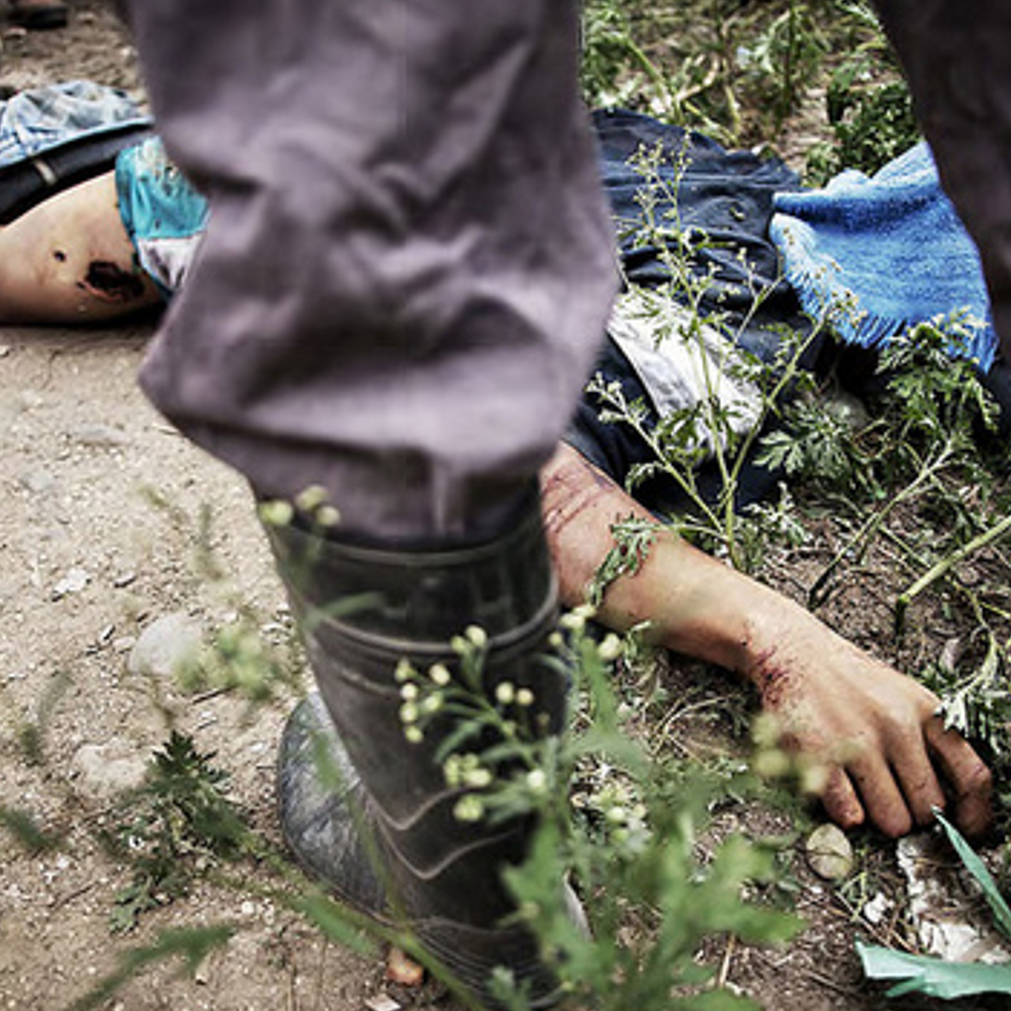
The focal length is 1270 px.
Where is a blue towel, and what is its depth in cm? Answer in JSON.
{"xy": [885, 257], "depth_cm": 122.3}
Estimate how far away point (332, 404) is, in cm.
56.5
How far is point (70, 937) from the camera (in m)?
0.877
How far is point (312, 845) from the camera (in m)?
0.885
